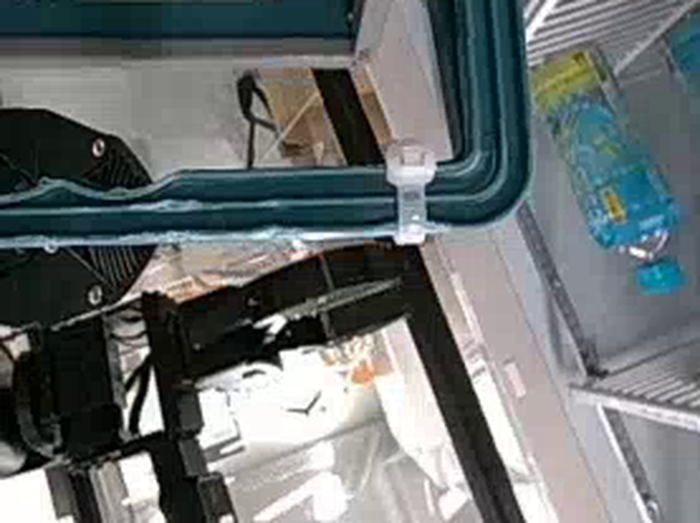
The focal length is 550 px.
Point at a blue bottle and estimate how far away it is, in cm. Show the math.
Location: (625, 198)
Opposite edges: (554, 59), (670, 292)
Size in pixels = sqrt((670 - 554)^2 + (292 - 59)^2) = 260 px
Real size: about 20.4 cm
Depth = focal length * real size / size in pixels = 550 * 20.4 / 260 = 43.2 cm
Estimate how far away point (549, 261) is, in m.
0.564
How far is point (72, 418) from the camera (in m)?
0.365
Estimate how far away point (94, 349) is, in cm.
37.9
